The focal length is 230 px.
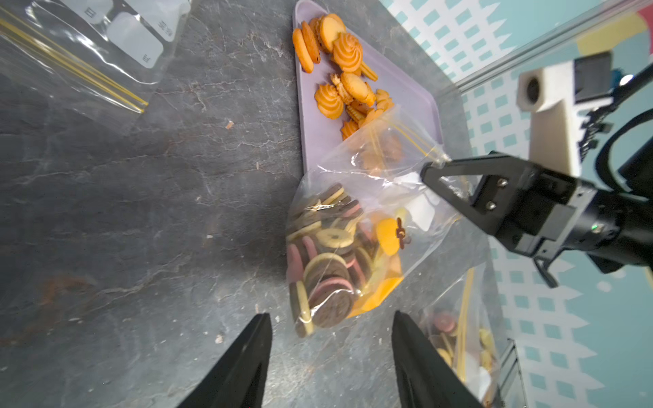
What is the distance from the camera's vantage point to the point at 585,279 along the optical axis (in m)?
0.538

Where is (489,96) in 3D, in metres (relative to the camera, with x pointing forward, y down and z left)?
(0.720, -0.299, -0.507)

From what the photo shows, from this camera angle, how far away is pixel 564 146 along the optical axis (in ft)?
0.583

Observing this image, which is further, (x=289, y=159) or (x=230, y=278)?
(x=289, y=159)

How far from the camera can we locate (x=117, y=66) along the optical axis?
0.137 metres

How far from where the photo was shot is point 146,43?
0.142 m

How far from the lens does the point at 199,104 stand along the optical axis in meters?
0.182

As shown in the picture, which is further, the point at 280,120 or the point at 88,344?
the point at 280,120

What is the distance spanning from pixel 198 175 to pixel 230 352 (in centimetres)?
13.6

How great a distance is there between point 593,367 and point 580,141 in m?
0.648

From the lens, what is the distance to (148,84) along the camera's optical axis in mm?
158

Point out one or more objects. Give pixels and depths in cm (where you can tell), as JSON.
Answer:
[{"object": "ziploc bag", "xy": [353, 212], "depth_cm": 18.8}, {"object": "purple tray", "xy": [317, 141], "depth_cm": 25.8}, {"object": "ring cookies", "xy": [325, 255]}, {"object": "grey counter", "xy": [141, 212], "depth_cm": 14.6}]

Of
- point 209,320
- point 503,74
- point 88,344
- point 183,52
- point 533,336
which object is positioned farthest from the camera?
point 503,74

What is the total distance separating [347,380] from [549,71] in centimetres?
30.6

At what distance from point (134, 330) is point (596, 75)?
0.348 metres

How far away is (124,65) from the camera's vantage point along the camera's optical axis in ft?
0.458

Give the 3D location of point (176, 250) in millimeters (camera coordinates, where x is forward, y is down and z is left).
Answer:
(155, 34, 104)

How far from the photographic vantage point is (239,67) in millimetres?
212
